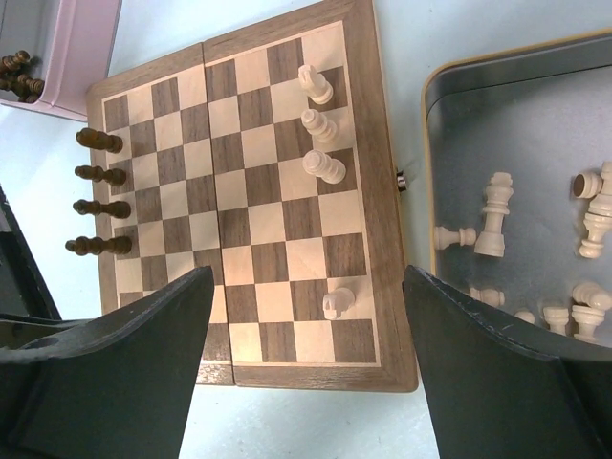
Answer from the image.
With the gripper held fixed, is a leftward move what the board at pixel (220, 191) needs to line up with it? Reply YES or NO.
NO
On the image's horizontal axis, does the pale pawn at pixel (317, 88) fall left or right of the board at pixel (220, 191)?
right
Against the board at pixel (220, 191), is the pale pawn down or up in the picture?
up
